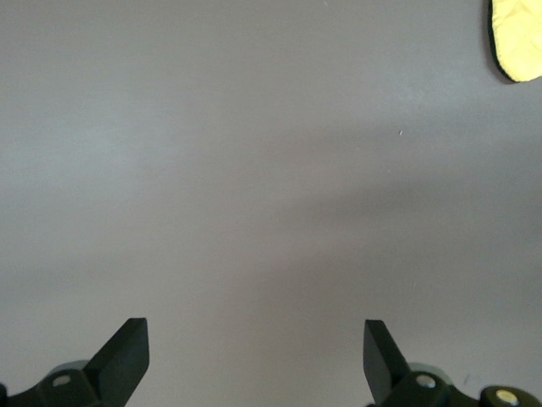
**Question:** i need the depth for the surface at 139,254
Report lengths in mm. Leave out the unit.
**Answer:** 460

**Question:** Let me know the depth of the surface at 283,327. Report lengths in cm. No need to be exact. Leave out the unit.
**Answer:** 49

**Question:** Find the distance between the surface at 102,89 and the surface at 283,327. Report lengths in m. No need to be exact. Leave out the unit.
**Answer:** 0.37

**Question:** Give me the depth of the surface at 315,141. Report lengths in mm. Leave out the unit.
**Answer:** 451

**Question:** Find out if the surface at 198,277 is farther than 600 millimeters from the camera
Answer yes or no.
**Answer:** no

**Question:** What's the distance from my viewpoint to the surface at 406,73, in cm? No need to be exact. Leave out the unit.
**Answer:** 45

